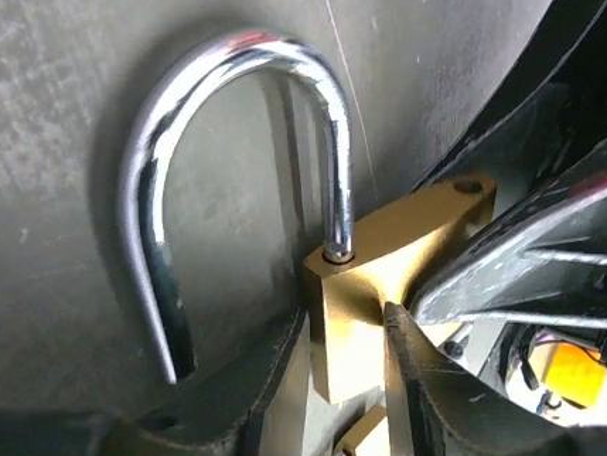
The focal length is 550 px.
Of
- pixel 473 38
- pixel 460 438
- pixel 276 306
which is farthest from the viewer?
pixel 473 38

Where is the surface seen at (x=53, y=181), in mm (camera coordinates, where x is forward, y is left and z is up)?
(82, 36, 7)

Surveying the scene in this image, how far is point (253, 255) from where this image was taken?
12.8cm

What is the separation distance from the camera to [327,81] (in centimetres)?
11.7

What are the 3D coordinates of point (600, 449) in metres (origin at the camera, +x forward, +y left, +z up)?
(0.031, -0.018, -0.013)

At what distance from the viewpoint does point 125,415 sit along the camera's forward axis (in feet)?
0.355

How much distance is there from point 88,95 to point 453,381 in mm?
72

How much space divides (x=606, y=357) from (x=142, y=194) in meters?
0.498

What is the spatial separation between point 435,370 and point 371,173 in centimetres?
8.1

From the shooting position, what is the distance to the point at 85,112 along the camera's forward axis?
0.271 feet

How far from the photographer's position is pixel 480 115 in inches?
6.85

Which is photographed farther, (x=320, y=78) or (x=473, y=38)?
(x=473, y=38)

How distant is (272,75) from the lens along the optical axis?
0.114 meters

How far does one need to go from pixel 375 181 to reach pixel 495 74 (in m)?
0.103

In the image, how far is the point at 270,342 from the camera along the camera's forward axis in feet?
0.374

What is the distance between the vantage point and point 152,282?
0.100 metres

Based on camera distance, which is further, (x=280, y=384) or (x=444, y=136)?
(x=444, y=136)

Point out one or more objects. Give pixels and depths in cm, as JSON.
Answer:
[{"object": "open silver shackle", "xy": [146, 190], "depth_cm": 9.2}]
